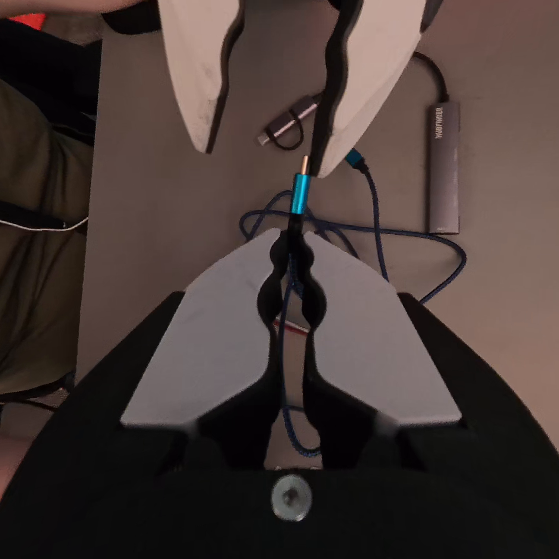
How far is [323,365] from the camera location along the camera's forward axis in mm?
76

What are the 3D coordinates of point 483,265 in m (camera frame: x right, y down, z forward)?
(0.150, -0.011, 0.246)

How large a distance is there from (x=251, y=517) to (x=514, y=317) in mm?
252

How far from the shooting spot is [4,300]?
35.8 cm

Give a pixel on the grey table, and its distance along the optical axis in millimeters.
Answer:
(555, 245), 232 millimeters

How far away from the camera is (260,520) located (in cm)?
5.1

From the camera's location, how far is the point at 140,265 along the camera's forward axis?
34.2 centimetres

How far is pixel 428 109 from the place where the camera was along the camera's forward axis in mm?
267

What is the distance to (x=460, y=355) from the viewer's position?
0.252ft

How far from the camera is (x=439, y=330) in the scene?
0.08 meters

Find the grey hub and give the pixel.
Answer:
(443,164)

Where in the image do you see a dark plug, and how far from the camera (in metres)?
(286, 124), 0.299 metres

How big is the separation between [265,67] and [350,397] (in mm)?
336

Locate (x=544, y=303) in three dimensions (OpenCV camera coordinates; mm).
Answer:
(184, 16, 232)

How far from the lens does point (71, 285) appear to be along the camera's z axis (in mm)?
417

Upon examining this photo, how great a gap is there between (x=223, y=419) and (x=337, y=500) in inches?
1.02
